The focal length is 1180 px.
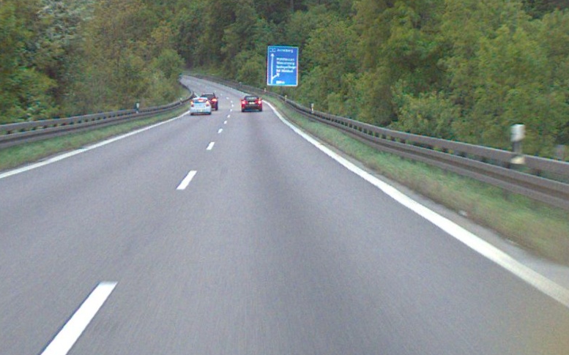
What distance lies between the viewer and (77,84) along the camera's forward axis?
68287mm

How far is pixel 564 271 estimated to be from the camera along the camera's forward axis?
1194 centimetres

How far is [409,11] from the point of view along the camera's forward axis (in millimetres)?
74546

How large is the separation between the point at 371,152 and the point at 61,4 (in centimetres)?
2875

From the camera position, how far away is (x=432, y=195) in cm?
2123

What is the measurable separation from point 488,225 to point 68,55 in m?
46.5

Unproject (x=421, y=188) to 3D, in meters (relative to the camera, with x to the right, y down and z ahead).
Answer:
(2.61, 0.19, 22.61)

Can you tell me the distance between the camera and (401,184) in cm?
2435

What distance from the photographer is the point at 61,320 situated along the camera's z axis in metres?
8.65

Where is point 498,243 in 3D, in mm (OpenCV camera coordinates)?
(2577, 751, 14336)

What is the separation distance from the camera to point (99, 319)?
28.5 ft

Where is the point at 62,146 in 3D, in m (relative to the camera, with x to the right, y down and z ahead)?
(-7.20, -0.98, 38.35)

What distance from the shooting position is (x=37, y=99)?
5210 cm

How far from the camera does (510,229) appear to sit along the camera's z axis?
15.1m
